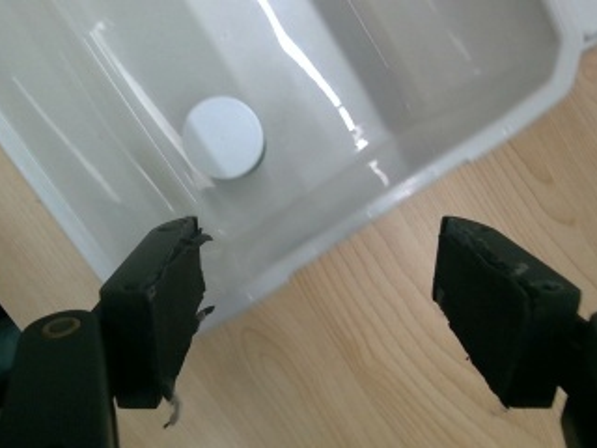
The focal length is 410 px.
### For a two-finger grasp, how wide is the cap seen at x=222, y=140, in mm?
40 millimeters

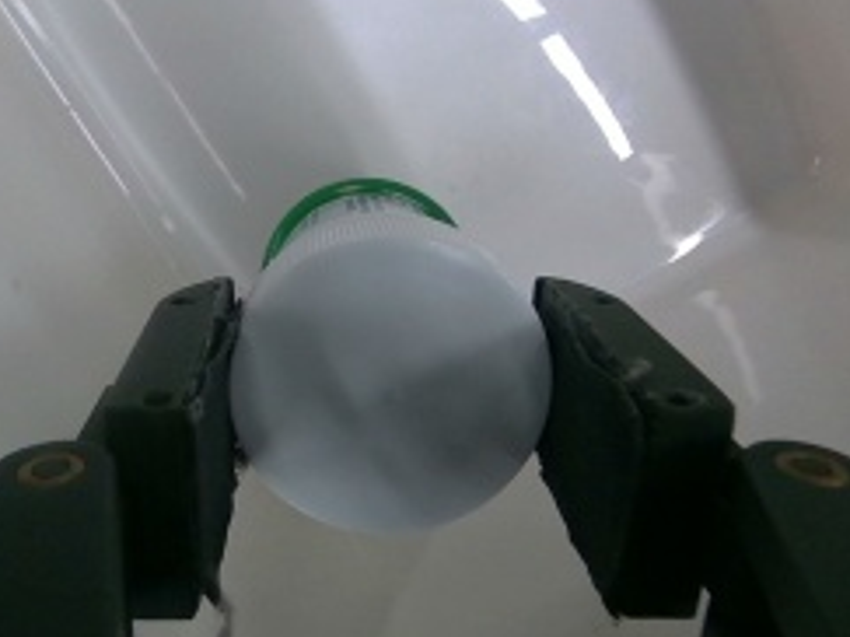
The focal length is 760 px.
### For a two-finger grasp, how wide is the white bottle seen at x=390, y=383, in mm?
38 millimeters

